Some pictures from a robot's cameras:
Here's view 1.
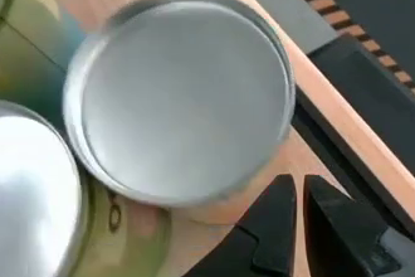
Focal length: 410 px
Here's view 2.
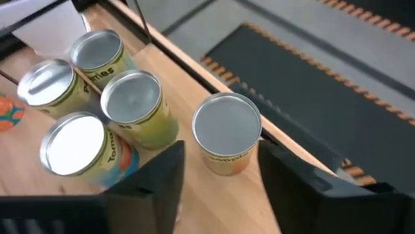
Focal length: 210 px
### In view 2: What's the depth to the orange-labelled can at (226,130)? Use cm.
around 19.6 cm

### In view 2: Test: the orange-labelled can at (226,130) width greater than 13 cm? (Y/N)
N

